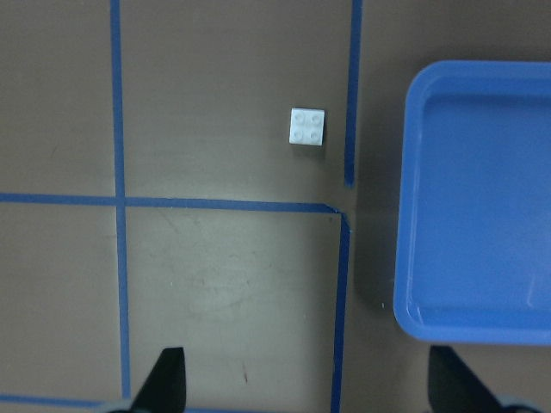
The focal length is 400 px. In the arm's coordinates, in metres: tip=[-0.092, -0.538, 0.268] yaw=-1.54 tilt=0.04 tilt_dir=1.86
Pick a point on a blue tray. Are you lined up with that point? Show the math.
Blue tray: pixel (473, 255)
Where the gripper would land: (301, 231)
Error right in the image ~ 0.180 m
Error up in the image ~ -0.030 m
Image right, in the arm's axes = (cos(yaw), sin(yaw)) = (cos(-1.54), sin(-1.54)) = (0.031, -1.000)
Image up, in the arm's axes = (-sin(yaw), cos(yaw)) = (1.000, 0.031)
Move = error right * image right + error up * image up = 0.180 * (0.031, -1.000) + (-0.030) * (1.000, 0.031) = (-0.024, -0.181) m
New position = tip + move = (-0.092, -0.538) + (-0.024, -0.181) = (-0.116, -0.719) m
Distance to move = sqrt((-0.024)**2 + (-0.181)**2) = 0.183 m
Lined up (within 0.02 m)? 0.183 >= 0.02, so no
